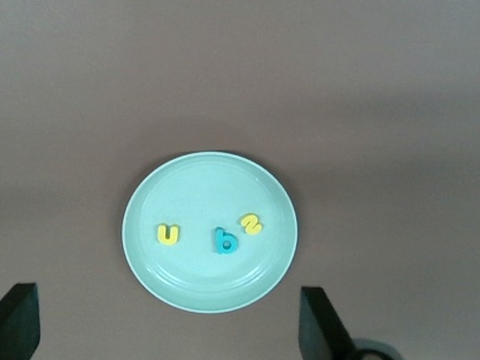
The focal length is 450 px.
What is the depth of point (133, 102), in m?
0.491
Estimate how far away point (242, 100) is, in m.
0.491
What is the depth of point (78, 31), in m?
0.473
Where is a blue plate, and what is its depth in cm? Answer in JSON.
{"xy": [216, 270], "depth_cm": 53.4}
